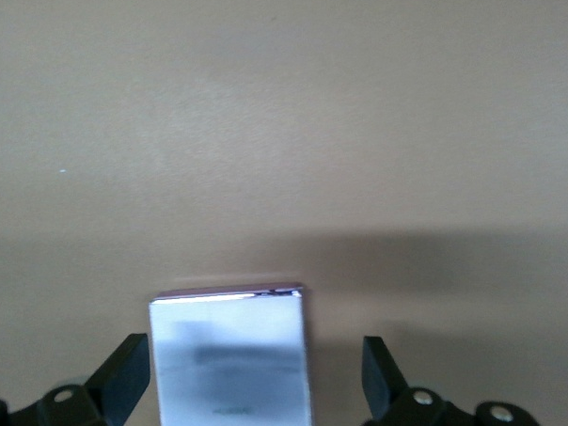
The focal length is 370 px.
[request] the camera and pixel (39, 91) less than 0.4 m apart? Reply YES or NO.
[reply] YES
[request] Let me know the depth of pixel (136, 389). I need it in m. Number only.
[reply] 0.14
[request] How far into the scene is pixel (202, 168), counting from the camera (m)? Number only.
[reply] 0.20
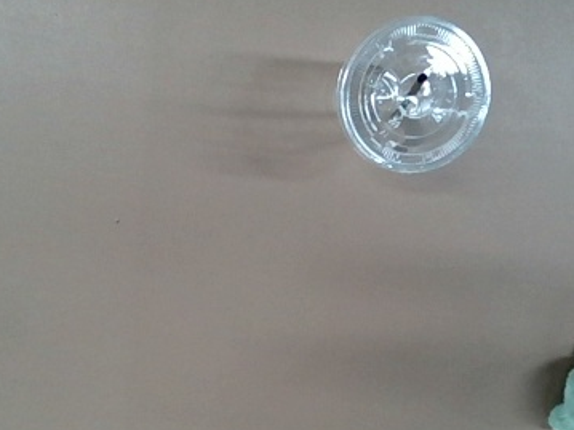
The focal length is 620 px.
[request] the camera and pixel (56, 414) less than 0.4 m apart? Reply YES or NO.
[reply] NO
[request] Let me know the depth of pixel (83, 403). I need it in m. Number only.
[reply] 0.57
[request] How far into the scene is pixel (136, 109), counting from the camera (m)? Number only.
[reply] 0.53
